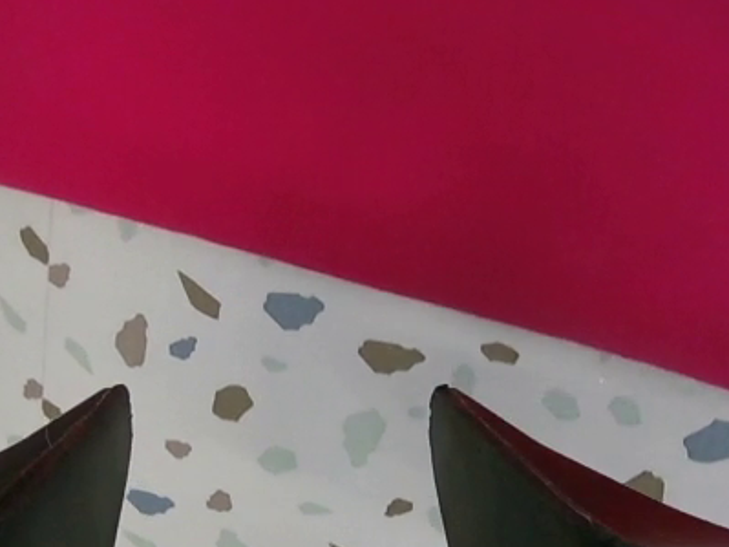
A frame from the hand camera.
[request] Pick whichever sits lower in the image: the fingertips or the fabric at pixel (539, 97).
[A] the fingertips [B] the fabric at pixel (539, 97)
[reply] A
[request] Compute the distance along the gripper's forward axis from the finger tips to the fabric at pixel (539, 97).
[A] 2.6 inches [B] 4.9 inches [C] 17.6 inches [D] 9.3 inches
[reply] A
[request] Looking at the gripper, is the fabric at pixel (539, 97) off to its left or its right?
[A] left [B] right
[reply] B
